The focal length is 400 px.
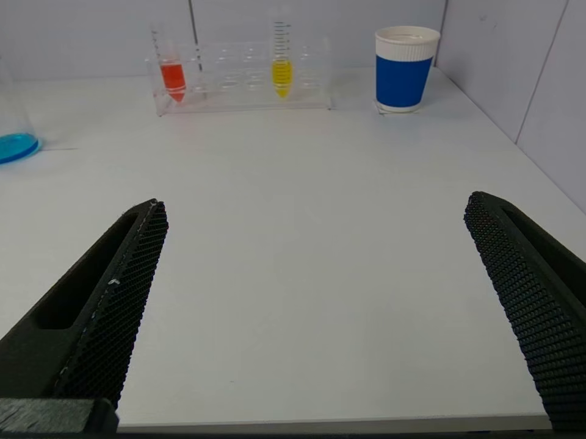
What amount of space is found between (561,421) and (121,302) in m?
0.097

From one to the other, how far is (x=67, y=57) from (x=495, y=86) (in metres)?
0.658

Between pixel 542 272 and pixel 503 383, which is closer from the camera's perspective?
pixel 542 272

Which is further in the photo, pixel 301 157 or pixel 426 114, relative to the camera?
pixel 426 114

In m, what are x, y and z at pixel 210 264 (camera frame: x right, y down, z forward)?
(-0.064, 0.035, 0.307)

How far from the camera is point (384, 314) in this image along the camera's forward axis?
265 millimetres

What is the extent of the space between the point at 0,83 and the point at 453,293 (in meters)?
0.478

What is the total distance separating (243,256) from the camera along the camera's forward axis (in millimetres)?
312

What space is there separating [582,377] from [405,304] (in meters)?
0.199

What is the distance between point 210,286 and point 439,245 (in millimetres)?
181

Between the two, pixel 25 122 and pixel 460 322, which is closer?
pixel 460 322

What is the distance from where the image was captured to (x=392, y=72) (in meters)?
0.486

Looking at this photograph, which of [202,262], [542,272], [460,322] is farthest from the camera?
[202,262]

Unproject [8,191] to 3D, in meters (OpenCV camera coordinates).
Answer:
(-0.289, -0.028, 0.395)

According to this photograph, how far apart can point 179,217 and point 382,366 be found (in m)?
0.214

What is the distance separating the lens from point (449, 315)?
0.263 meters

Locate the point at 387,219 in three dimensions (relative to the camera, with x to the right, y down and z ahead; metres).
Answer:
(0.082, 0.000, 0.346)

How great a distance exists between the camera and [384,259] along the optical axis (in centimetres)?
30.7

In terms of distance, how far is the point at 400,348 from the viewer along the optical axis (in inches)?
9.59

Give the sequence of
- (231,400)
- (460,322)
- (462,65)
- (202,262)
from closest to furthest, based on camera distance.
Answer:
(231,400) < (460,322) < (202,262) < (462,65)

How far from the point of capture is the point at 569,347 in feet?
0.258

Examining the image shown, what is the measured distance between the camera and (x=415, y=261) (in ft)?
0.996

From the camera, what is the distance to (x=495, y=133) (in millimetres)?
471
